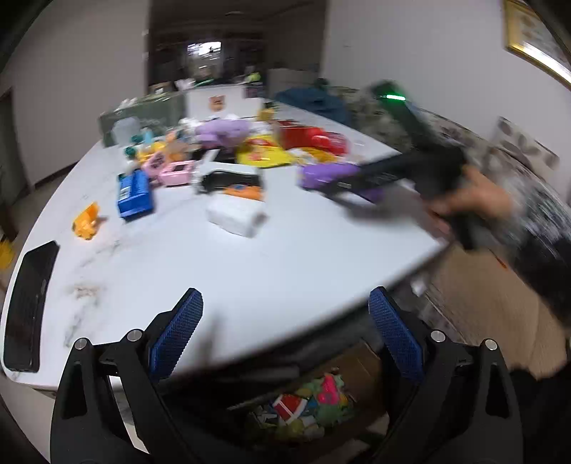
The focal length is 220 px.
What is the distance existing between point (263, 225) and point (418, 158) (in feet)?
0.522

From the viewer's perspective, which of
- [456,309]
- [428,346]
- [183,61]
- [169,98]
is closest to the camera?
[428,346]

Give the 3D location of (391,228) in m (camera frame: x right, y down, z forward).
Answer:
(0.117, -0.004, 0.227)

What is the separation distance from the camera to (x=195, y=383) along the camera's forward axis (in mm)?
114

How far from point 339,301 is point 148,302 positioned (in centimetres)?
14.4

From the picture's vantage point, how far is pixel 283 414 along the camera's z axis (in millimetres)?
470

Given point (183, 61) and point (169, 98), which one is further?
point (183, 61)

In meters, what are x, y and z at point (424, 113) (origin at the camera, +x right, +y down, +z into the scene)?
(0.939, -0.809, 1.122)

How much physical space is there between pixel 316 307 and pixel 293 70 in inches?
153.79

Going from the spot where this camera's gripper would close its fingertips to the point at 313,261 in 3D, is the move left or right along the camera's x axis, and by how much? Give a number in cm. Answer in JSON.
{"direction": "right", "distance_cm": 2.2}

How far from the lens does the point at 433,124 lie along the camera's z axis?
1084 millimetres

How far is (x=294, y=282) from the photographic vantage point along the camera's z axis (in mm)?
164

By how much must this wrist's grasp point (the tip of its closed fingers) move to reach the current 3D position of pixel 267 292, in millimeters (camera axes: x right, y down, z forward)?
(-14, 9, 25)

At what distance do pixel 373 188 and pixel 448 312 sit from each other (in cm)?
79.6

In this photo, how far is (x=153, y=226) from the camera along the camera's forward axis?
0.656 feet

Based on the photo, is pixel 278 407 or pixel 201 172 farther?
pixel 278 407

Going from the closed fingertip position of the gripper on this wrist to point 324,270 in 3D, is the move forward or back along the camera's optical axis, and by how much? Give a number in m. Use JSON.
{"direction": "forward", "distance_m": 0.046}

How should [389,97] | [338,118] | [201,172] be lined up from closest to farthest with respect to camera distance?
[389,97] → [201,172] → [338,118]

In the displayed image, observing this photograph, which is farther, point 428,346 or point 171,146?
point 171,146

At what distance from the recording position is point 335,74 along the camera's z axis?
73.49 inches

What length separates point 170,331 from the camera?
0.248 feet

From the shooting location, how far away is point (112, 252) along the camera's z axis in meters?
0.166

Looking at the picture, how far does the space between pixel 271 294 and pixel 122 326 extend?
4.64 inches

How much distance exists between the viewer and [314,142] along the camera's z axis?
35.6 cm

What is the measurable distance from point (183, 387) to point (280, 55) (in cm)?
567.8

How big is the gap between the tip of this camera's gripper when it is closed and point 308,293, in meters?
0.034

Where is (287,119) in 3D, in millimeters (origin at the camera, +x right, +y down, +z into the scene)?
(0, -345, 609)
